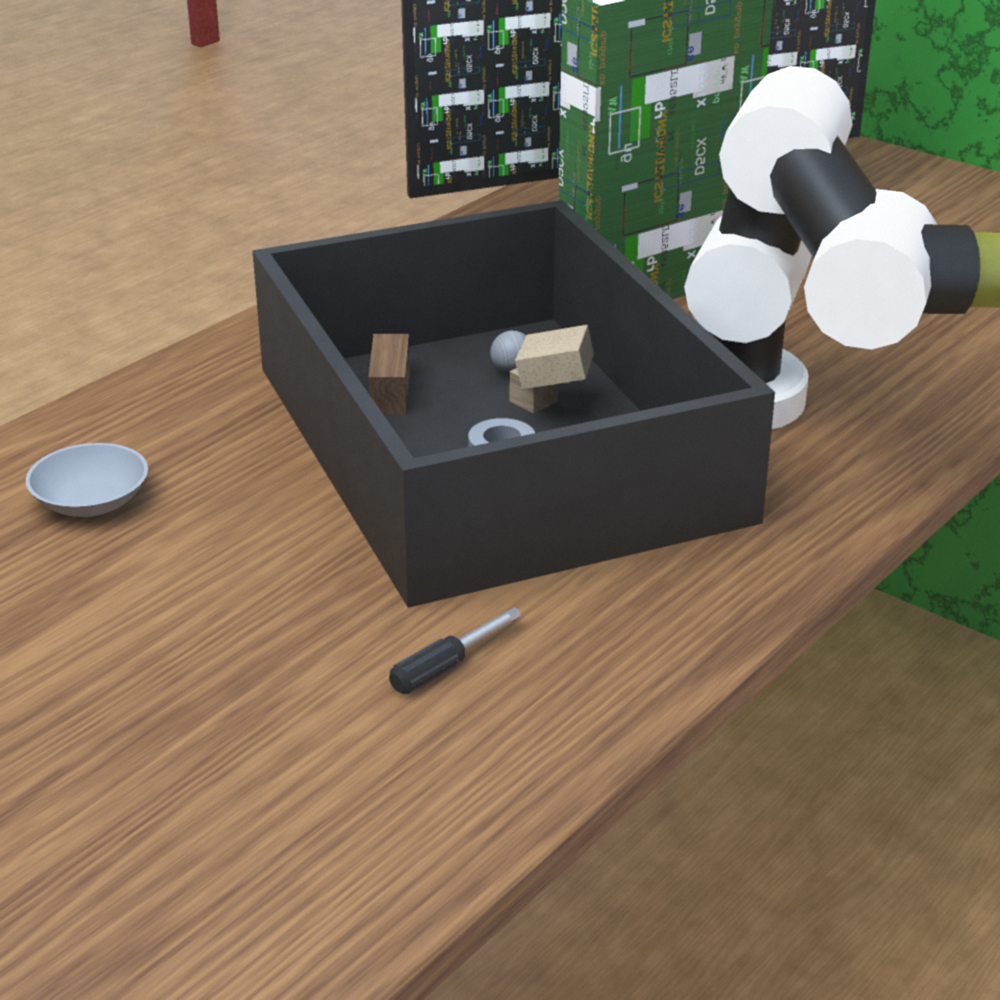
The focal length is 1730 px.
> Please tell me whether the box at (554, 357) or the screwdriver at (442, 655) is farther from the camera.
the box
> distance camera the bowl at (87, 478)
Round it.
1.4 metres
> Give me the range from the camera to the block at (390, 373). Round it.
1.5 metres
